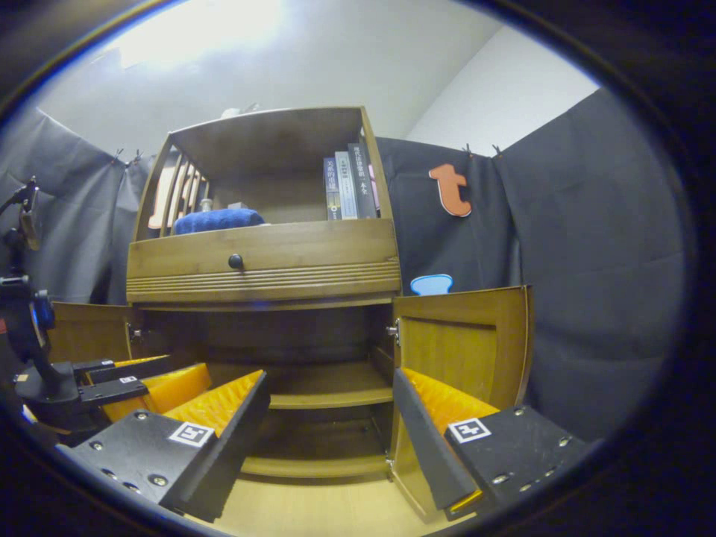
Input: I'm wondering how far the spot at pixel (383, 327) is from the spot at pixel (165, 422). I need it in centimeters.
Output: ~49.3 centimeters
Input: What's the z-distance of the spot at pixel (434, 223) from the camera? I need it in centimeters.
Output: Looks like 92.8 centimeters.
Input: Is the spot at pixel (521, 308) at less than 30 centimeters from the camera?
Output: yes
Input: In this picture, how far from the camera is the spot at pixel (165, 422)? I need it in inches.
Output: It's 2.0 inches away.
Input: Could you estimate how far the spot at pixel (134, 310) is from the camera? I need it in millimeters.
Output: Roughly 315 millimeters from the viewpoint.
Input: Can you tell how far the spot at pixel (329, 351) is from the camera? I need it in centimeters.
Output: 64.7 centimeters.
